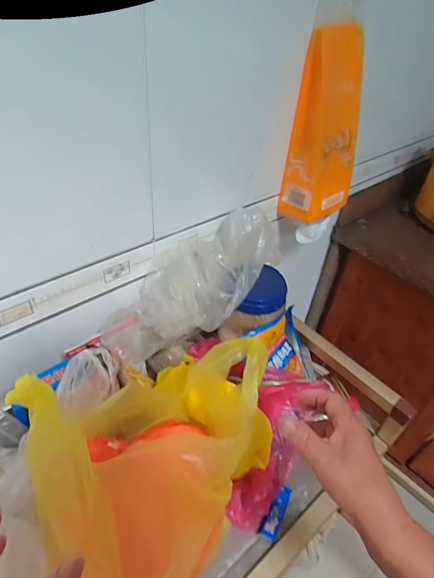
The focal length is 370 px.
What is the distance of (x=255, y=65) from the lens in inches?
24.27

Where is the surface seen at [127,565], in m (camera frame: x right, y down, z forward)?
(-0.082, 0.253, 0.342)

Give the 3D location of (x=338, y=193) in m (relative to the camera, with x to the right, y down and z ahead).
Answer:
(0.247, -0.194, 0.759)

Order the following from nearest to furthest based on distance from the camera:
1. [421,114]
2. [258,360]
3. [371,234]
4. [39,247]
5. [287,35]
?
1. [258,360]
2. [39,247]
3. [287,35]
4. [371,234]
5. [421,114]

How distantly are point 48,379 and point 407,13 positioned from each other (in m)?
1.507

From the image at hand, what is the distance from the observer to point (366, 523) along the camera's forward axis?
0.996 feet

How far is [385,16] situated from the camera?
1.291 metres

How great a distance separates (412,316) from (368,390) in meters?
0.451

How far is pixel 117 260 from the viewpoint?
0.582 m

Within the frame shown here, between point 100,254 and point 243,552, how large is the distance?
47.0 cm

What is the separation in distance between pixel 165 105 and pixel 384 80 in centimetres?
114.8

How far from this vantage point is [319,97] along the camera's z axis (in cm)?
62.8

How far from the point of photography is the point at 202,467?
37.3 cm

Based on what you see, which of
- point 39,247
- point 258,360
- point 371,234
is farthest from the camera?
point 371,234

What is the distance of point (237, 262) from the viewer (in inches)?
24.43

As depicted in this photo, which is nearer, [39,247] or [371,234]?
[39,247]

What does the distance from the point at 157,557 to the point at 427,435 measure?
104.0 cm

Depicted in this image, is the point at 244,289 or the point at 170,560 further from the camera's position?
the point at 244,289

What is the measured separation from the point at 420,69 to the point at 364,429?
1.363 metres

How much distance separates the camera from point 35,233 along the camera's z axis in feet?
1.679

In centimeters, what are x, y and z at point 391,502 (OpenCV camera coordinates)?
(14.6, 17.8, 31.2)

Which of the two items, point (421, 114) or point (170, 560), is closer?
point (170, 560)

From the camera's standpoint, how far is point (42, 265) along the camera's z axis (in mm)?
514
